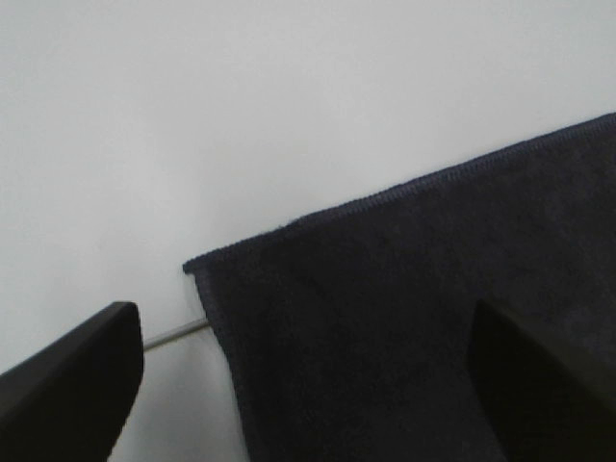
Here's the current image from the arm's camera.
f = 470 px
**Question:** In 3D, how far are the fingertips from the dark towel at pixel <341, 310>?
**Answer:** 3 inches.

